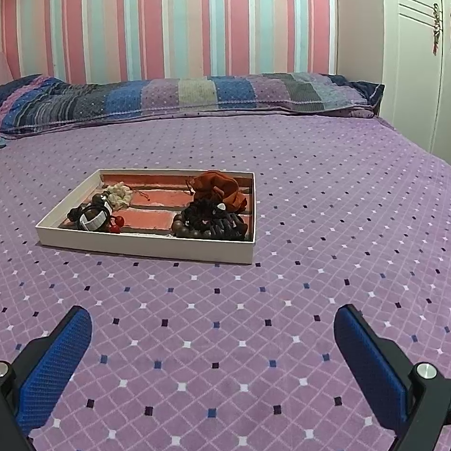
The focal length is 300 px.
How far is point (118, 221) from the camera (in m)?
0.456
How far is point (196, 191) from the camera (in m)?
0.485
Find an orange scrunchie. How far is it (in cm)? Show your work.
Pixel: (211, 185)
Edges: (192, 178), (246, 201)
Size in pixels = √((246 - 192)² + (201 - 178)²) = 59 px
True size ≈ 9.5 cm
Distance = focal length · true size / size in pixels = 300 · 9.5 / 59 = 48.3 cm
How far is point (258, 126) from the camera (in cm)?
103.4
